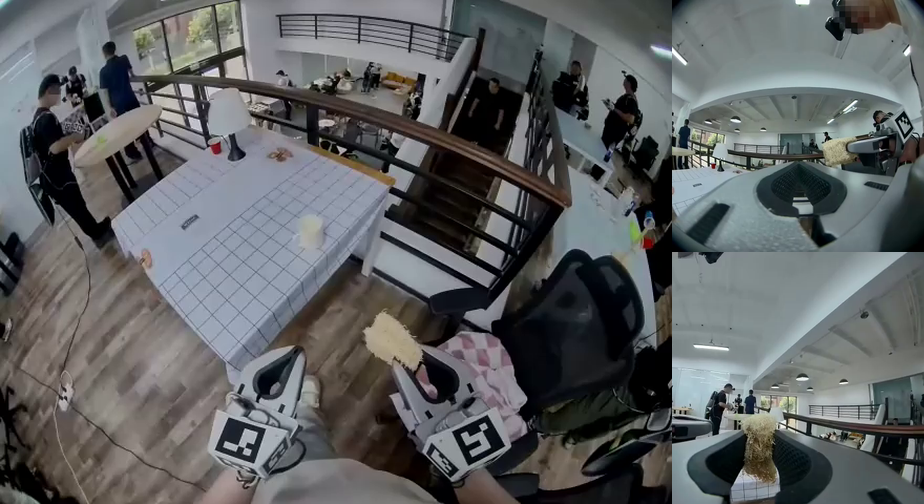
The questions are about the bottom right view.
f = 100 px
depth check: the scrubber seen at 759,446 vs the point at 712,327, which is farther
the point at 712,327
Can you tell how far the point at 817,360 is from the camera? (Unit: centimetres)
612 centimetres
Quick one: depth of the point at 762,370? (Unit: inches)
127 inches
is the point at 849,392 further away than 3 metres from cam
yes
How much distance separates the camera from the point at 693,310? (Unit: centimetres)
164 centimetres
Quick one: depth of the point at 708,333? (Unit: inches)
103 inches
